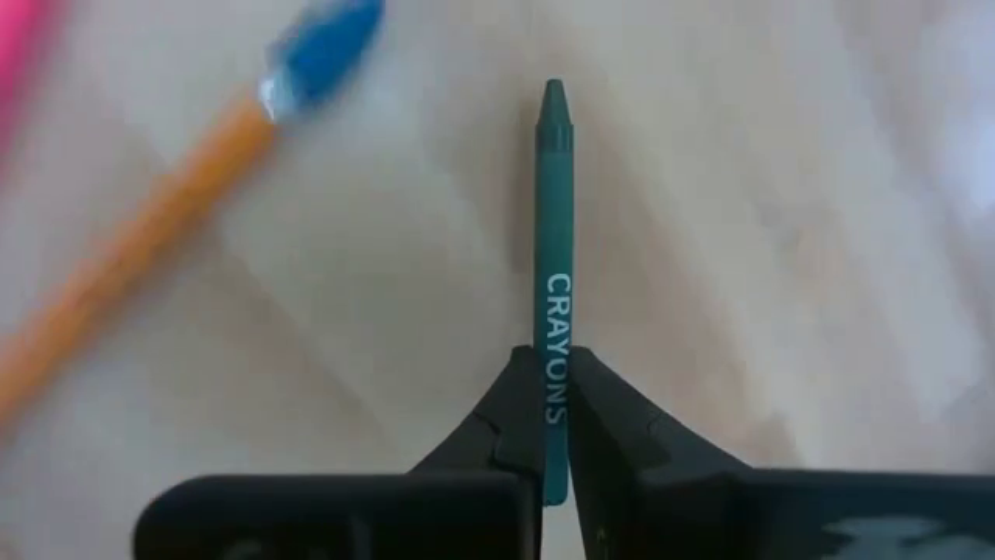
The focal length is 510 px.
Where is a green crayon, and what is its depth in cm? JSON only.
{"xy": [554, 234], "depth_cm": 10.3}
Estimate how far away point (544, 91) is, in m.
0.106
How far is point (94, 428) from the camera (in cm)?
9.8
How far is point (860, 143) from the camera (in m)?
0.140
